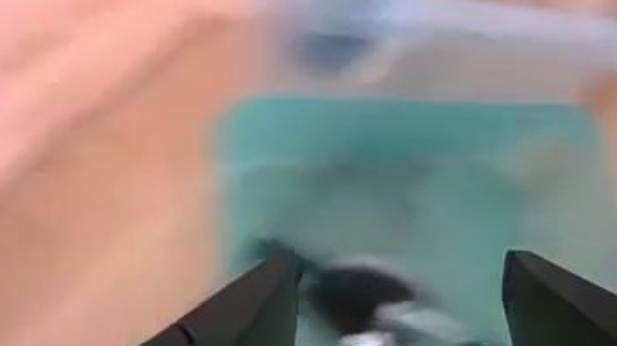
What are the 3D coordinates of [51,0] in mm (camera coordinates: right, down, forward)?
(-127, -85, 288)

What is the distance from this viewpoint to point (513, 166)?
316 mm

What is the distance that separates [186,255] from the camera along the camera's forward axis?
10.58 inches

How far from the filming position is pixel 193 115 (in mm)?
289

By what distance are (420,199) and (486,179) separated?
0.045 meters

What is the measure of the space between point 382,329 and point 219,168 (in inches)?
4.51

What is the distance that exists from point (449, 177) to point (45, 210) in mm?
204

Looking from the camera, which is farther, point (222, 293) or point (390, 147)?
point (390, 147)

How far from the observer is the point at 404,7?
0.153 m

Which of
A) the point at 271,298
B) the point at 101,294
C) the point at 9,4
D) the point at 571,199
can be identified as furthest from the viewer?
the point at 571,199

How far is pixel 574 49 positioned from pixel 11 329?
0.797 feet

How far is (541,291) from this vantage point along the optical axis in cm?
8.7

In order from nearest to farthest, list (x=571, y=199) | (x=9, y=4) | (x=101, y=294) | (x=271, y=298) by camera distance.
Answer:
(x=271, y=298), (x=101, y=294), (x=9, y=4), (x=571, y=199)

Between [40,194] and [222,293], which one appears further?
[40,194]

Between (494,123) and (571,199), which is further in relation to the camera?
(571,199)

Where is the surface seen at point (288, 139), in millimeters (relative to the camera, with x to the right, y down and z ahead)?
(-9, -15, 259)

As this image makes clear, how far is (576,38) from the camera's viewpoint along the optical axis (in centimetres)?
16.3

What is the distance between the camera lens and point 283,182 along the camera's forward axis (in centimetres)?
28.8

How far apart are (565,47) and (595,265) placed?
0.681 ft

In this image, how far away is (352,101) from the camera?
0.768 feet

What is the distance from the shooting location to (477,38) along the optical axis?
0.156 m

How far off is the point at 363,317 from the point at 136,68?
168 millimetres

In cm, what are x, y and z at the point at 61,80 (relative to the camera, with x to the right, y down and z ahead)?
(-11.7, -4.4, 27.8)
